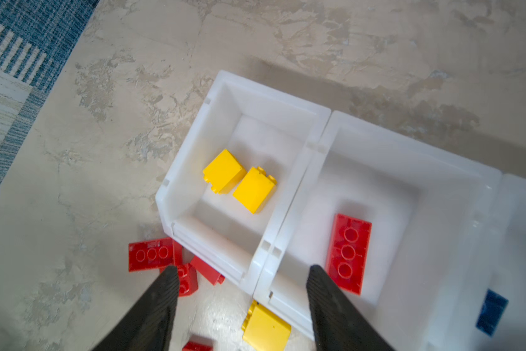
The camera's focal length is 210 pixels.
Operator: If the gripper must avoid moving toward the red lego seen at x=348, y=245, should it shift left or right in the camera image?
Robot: left
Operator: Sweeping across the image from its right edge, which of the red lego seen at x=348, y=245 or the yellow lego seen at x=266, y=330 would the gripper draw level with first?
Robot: the red lego
